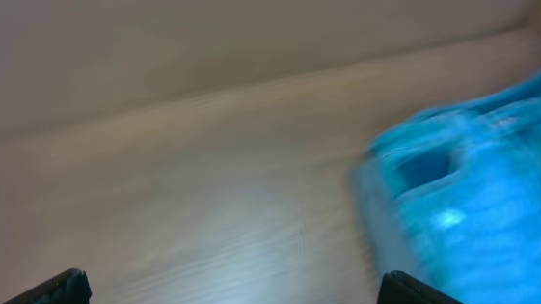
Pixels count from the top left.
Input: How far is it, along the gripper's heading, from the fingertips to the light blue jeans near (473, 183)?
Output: 0.264 meters
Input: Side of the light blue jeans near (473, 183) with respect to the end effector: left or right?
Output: right
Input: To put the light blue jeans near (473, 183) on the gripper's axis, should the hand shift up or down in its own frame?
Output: down
